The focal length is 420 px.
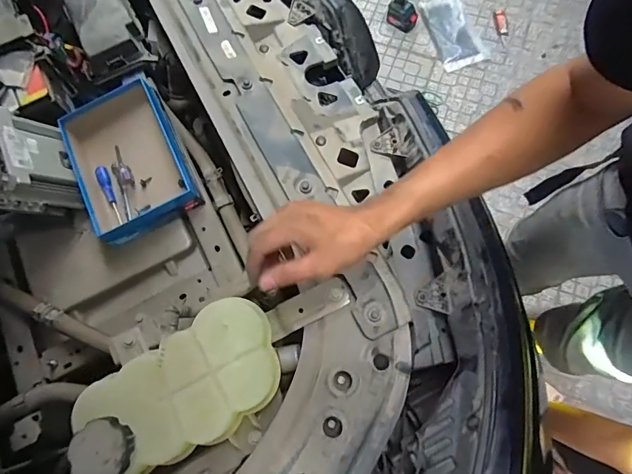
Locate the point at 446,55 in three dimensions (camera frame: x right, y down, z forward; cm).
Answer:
(49.4, -69.5, 160.9)

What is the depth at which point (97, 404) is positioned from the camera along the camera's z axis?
47.1 cm

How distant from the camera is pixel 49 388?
0.606 metres

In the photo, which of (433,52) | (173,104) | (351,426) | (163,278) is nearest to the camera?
(351,426)

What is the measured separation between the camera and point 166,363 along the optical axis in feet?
1.605

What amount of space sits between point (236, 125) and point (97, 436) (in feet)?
1.489

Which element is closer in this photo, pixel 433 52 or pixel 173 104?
pixel 173 104

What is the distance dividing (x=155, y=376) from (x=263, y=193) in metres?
0.293

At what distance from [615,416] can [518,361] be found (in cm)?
99.7

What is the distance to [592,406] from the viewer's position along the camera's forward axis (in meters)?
1.318

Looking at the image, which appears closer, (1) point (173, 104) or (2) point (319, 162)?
(2) point (319, 162)

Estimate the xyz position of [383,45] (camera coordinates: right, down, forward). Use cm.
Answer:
(26.0, -75.7, 164.2)

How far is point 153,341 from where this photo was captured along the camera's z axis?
0.557 meters

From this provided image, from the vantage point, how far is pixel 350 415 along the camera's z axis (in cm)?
53.5

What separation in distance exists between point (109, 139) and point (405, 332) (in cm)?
61.6

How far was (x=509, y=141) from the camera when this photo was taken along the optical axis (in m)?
0.410

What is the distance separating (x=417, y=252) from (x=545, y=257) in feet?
0.756

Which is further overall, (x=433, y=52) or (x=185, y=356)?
(x=433, y=52)

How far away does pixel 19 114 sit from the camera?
2.237 feet

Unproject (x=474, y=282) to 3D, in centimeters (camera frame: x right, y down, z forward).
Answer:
(21.9, 6.2, 60.5)

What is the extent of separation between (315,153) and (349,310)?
0.250 meters

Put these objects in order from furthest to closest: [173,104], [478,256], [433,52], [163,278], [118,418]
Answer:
[433,52]
[173,104]
[163,278]
[478,256]
[118,418]

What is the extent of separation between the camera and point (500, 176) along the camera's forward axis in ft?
1.414
